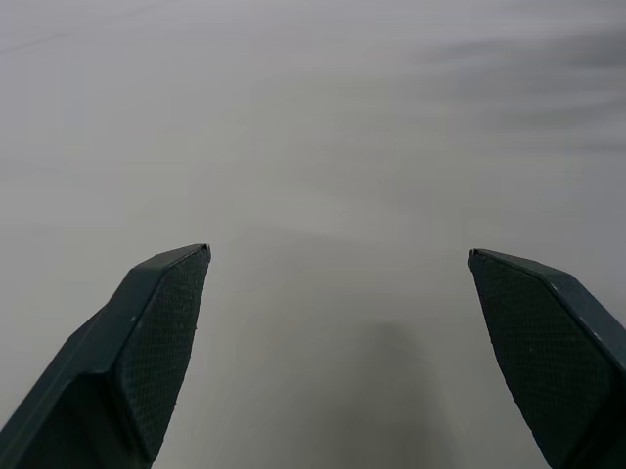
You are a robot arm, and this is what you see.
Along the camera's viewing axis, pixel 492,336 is 8.7cm out.
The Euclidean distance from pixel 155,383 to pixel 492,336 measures 7.2cm.
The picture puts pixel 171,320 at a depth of 7.4cm.
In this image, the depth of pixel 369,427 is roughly 9.3cm.
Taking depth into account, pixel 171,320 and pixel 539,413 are 7.1cm apart.
